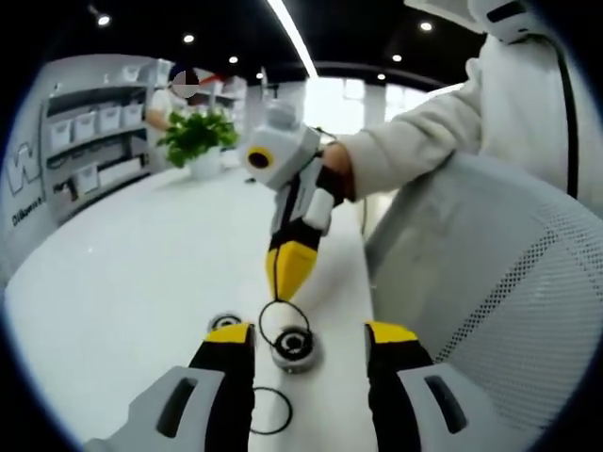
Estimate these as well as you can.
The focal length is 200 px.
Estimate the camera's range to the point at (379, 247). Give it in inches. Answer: Looks like 12 in.
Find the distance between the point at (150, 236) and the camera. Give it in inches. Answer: I'd estimate 13 in.
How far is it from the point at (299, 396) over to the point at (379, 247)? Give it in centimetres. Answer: About 24 cm apart.
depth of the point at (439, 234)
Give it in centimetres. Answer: About 20 cm.
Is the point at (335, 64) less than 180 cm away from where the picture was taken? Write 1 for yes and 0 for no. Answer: 0
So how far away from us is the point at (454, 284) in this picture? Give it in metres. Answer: Estimated at 0.15 m.
